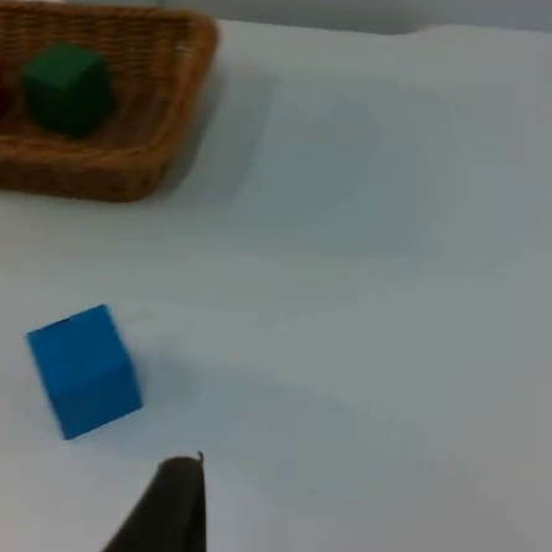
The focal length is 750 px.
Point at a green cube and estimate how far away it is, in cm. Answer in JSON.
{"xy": [68, 92], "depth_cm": 58.4}
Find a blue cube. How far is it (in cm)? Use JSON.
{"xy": [84, 365], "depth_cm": 42.3}
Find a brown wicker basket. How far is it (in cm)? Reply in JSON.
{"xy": [159, 51], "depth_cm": 64.7}
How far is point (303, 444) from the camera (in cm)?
43.7
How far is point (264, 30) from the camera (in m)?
0.730
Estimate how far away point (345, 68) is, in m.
0.681
